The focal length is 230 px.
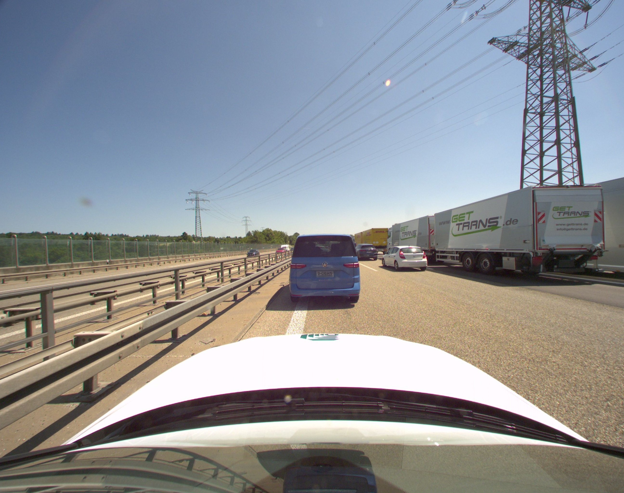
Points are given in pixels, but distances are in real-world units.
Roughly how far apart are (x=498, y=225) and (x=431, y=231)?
6.36 metres

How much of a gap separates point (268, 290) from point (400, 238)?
18.1 metres

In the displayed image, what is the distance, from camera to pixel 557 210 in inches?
342

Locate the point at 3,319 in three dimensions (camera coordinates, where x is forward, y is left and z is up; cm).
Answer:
(320, 430, -101)

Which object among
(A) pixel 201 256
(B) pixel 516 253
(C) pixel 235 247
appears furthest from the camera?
(C) pixel 235 247

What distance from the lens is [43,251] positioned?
20.3 m

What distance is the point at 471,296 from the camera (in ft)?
22.4

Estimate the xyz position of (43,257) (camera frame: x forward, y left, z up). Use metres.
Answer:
(20.35, 23.82, -1.04)

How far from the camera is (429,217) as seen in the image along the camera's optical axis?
669 inches

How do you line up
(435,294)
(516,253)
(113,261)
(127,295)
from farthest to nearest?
(113,261) > (516,253) > (435,294) > (127,295)

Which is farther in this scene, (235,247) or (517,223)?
(235,247)

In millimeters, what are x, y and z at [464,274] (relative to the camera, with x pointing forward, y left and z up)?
(11597, -7385, -1440)

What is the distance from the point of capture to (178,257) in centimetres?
3918

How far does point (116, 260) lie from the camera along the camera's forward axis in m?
27.2

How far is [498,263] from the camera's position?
10.7 metres

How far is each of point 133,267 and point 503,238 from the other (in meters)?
37.1

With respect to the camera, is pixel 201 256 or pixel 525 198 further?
pixel 201 256

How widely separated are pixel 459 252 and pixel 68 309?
1612 centimetres

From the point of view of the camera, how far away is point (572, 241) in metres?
8.56

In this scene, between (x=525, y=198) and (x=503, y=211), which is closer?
(x=525, y=198)

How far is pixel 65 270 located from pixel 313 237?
26.8m

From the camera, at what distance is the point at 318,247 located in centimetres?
635

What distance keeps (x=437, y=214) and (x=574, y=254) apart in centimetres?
745
